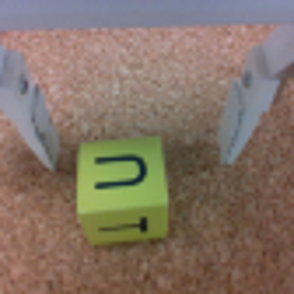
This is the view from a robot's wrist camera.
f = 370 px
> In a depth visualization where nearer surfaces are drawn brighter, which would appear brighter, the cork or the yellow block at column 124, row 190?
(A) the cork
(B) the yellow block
B
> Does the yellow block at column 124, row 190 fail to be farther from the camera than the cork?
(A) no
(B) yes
B
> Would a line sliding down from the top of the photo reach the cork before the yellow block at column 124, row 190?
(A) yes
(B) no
A
